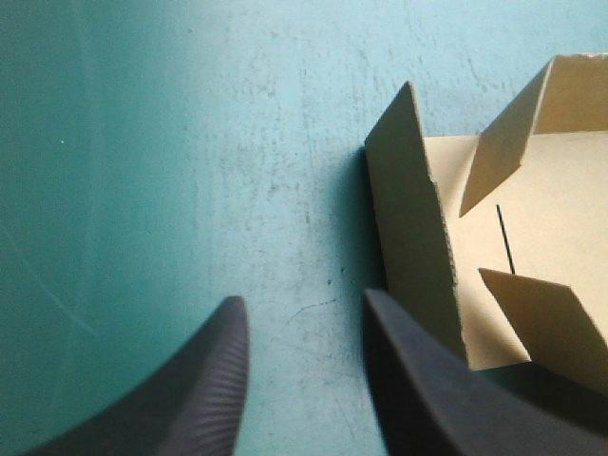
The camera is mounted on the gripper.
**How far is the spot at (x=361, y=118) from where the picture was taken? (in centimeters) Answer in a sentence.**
The estimated depth of the spot at (x=361, y=118) from the camera is 36.6 cm.

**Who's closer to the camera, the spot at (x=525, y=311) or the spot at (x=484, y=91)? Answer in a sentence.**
The nearer to the camera, of the spot at (x=525, y=311) and the spot at (x=484, y=91), is the spot at (x=525, y=311).

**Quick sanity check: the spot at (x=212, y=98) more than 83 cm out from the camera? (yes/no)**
no

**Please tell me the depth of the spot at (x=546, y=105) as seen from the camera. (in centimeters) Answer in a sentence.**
Seen from the camera, the spot at (x=546, y=105) lies at a depth of 35.3 cm.

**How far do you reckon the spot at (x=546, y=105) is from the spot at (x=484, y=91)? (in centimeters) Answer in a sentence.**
The real-world distance between the spot at (x=546, y=105) and the spot at (x=484, y=91) is approximately 5.7 cm.

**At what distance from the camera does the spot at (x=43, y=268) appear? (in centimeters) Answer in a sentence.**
Measured from the camera, the spot at (x=43, y=268) is 29.2 cm away.

